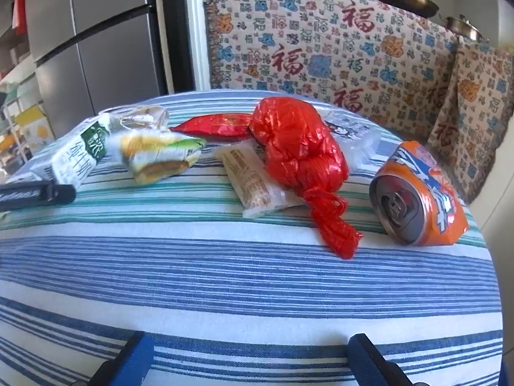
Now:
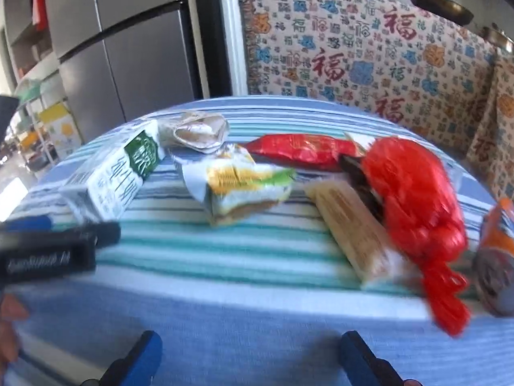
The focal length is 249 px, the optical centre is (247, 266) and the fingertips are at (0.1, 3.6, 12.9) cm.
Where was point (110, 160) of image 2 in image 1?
[69, 143]
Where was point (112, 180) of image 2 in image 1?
[71, 159]
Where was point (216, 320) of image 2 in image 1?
[127, 247]
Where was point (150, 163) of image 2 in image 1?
[102, 147]
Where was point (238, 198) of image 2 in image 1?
[145, 158]
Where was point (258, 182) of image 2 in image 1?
[161, 145]
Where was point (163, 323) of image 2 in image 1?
[91, 253]
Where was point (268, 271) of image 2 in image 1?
[173, 212]
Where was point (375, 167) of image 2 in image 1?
[257, 121]
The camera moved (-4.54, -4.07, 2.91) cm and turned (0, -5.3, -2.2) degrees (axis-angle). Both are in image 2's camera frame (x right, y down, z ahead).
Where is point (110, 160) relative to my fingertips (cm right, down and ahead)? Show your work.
Match in image 1: (69, 143)
Lens distortion: too large to triangulate
Depth: about 15.5 cm
Right of the camera: about -10.4 cm
Down from the camera: about -8.1 cm
Offset = (right, down, depth) - fingertips = (-10.4, -8.1, 15.5) - (0.1, 3.6, 12.9) = (-10.5, -11.7, 2.6) cm
Between the fingers? no
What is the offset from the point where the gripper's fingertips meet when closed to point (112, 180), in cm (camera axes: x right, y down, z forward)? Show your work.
Match in image 1: (71, 159)
Lens distortion: too large to triangulate
Depth: about 16.2 cm
Right of the camera: about -10.3 cm
Down from the camera: about -6.6 cm
Offset = (right, down, depth) - fingertips = (-10.3, -6.6, 16.2) - (0.1, 3.6, 12.9) = (-10.4, -10.2, 3.3) cm
Between the fingers? no
